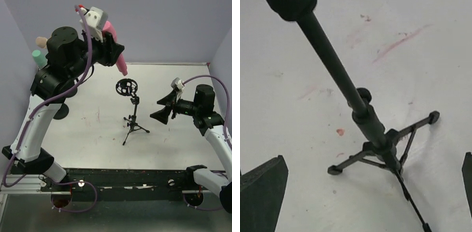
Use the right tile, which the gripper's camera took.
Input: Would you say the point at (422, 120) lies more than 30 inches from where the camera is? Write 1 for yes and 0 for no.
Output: 0
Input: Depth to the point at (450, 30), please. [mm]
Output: I'd estimate 469 millimeters.
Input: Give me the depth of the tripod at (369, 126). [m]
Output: The camera is 0.258 meters from the tripod at (369, 126).
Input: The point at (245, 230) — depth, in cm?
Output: 10.9 centimeters from the camera.
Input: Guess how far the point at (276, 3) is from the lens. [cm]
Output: Roughly 14.5 centimeters.
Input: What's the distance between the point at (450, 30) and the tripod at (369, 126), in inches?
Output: It comes to 11.3 inches.
